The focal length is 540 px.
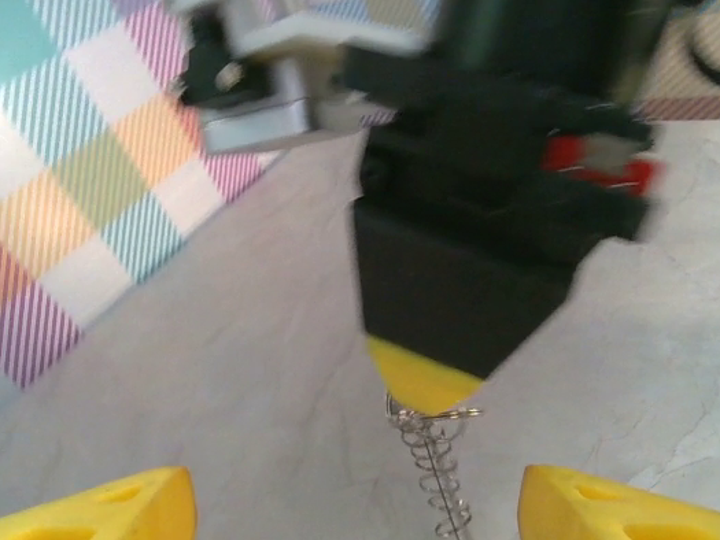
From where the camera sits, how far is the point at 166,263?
0.68 metres

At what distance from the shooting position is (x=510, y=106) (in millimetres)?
99

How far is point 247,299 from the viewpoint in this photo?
56.2 cm

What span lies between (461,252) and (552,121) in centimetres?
4.1

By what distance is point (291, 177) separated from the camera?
29.96 inches

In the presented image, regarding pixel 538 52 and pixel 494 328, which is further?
pixel 494 328

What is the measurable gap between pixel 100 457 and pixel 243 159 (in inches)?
18.60

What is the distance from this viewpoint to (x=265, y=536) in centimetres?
34.5

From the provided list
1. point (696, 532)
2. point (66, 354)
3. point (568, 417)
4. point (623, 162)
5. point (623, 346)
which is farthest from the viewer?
point (66, 354)

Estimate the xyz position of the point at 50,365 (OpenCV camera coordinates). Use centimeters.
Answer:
(-35.2, 10.8, 59.7)

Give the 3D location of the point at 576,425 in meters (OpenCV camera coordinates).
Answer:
(0.137, 0.099, 0.338)

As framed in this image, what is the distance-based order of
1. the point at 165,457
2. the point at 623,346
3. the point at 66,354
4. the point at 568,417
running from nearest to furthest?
1. the point at 568,417
2. the point at 623,346
3. the point at 165,457
4. the point at 66,354

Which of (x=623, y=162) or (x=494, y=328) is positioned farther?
(x=494, y=328)

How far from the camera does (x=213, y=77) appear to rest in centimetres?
15.0

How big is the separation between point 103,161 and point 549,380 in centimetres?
54.2

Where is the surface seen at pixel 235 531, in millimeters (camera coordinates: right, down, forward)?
(-84, 177, 354)

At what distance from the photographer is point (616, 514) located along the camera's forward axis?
0.07 meters

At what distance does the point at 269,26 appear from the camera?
14.3 centimetres

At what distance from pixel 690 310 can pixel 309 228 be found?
397mm

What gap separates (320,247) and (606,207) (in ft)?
1.66

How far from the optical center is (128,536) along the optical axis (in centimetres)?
6.7

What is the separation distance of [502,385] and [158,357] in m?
0.34

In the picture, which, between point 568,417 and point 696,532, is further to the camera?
point 568,417
